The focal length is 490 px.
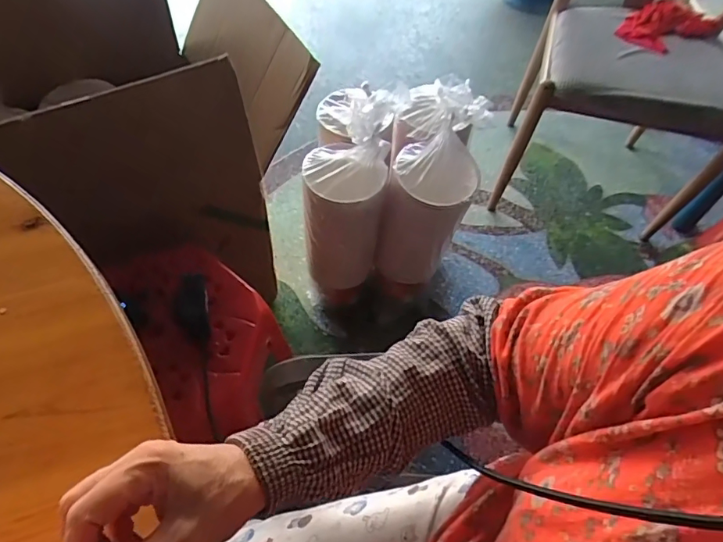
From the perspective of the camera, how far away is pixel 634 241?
1423mm

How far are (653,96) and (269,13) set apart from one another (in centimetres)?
89.7

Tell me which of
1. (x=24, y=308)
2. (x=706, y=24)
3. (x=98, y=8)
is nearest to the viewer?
(x=24, y=308)

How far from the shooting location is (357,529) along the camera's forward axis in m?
0.510

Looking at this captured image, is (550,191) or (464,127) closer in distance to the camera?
(464,127)

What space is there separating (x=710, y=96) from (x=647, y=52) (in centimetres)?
19.9

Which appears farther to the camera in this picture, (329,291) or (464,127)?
(329,291)

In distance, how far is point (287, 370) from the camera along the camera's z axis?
50.3 centimetres

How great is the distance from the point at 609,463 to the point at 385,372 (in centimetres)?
15.4

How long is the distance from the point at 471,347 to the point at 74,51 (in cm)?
107.2

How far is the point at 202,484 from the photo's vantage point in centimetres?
26.9

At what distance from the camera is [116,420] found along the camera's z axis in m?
0.357

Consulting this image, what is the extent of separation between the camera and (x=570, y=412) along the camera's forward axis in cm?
30.5

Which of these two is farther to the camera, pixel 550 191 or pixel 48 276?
pixel 550 191

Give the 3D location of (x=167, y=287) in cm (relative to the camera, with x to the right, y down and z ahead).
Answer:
(-31.4, 2.6, 76.8)

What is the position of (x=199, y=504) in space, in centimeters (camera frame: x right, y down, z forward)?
(-9.0, 13.0, 26.6)

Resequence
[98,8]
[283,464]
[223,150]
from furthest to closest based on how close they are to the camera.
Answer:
[98,8], [223,150], [283,464]

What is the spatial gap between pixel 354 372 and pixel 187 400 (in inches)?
14.91

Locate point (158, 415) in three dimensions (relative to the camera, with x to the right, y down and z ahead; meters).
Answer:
(-0.156, 0.110, 0.363)

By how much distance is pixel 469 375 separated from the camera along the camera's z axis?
379 mm

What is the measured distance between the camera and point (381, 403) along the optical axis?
34.4cm

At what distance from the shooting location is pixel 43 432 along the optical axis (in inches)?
13.62

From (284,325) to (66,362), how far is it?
2.821 feet
